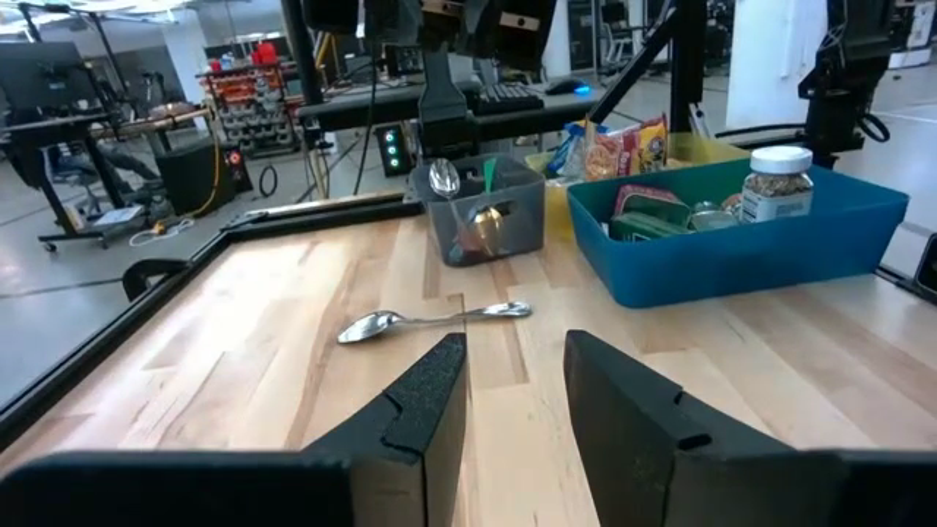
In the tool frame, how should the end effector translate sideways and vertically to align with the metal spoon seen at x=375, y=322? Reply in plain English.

The sideways and vertical offset from the gripper's axis to the metal spoon seen at x=375, y=322 is 10.2 cm to the left and 14.4 cm down.

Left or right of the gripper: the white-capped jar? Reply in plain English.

Right, I think.

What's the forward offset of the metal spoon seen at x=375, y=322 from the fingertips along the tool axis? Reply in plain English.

30.3 cm more.

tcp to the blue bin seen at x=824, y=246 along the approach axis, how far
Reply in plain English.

About 28.3 cm along the axis.

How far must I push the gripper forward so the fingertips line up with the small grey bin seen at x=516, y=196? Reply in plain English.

Something like 42.1 cm.

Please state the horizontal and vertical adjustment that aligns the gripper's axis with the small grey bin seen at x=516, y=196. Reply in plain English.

It's 3.6 cm to the right and 4.9 cm down.

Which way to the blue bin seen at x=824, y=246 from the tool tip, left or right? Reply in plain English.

My answer: right.

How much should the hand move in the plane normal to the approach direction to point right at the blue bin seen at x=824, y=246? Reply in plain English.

To line the gripper up with the blue bin seen at x=824, y=246 in its own frame, it should move 28.6 cm to the right and 6.2 cm down.

